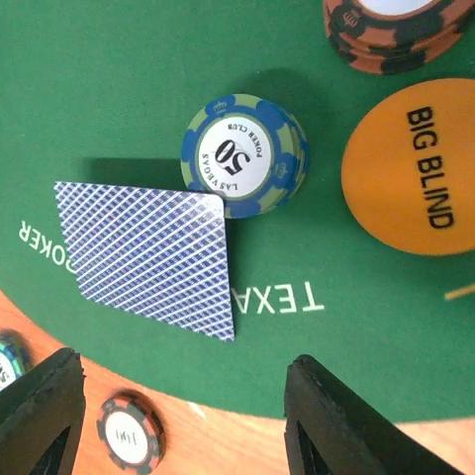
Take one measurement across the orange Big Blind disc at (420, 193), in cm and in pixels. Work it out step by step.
Physical size ≈ 4.8 cm
Edges: (420, 83), (420, 254)
Size in pixels = 254 - 83 = 171 px
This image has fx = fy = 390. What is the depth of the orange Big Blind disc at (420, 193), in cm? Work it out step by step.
Distance = focal length × physical size / size in pixels = 390 × 4.8 / 171 = 10.9 cm
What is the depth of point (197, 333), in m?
0.164
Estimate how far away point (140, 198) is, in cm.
14.7
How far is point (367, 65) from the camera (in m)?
0.113
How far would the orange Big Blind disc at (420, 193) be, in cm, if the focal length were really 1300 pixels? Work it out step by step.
Distance = focal length × physical size / size in pixels = 1300 × 4.8 / 171 = 36.5 cm
